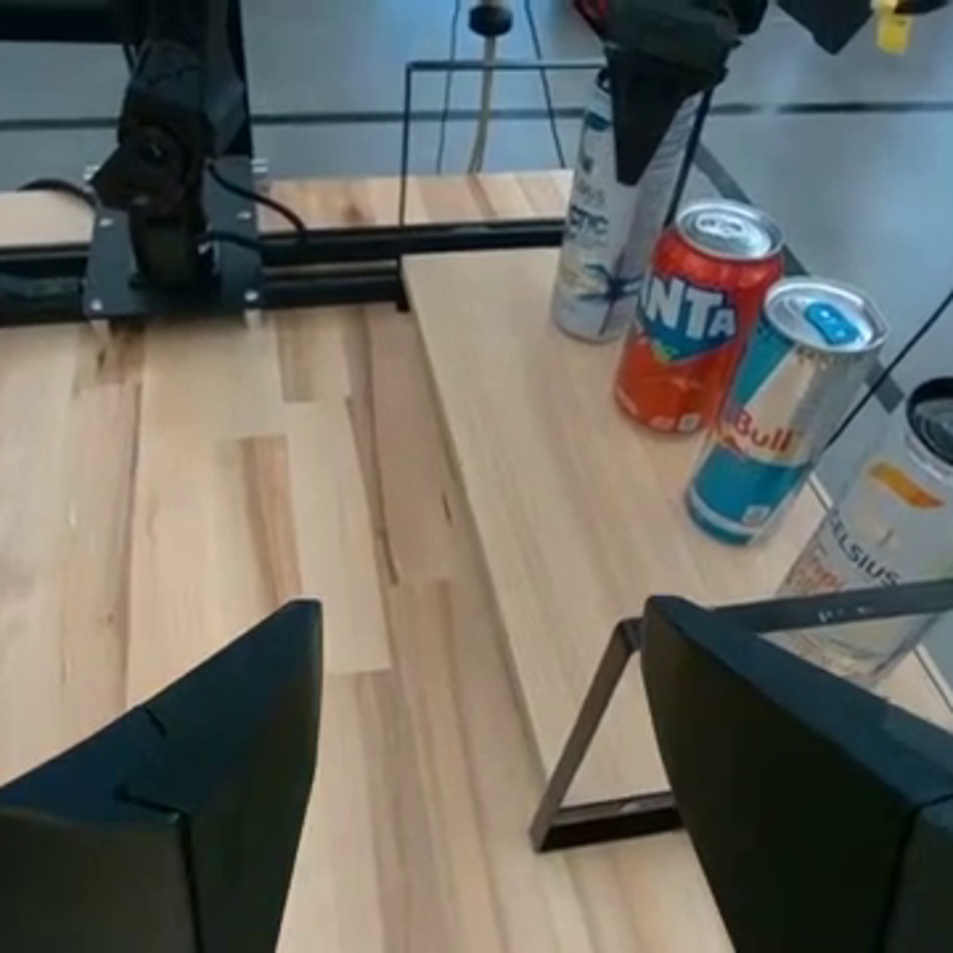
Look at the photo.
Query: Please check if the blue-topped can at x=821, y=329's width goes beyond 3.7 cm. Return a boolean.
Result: true
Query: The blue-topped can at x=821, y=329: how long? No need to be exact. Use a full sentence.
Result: In the real world, the longest dimension of the blue-topped can at x=821, y=329 is about 14 cm.
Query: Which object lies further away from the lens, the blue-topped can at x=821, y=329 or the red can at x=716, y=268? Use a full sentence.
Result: Of the blue-topped can at x=821, y=329 and the red can at x=716, y=268, the one sitting further away is the red can.
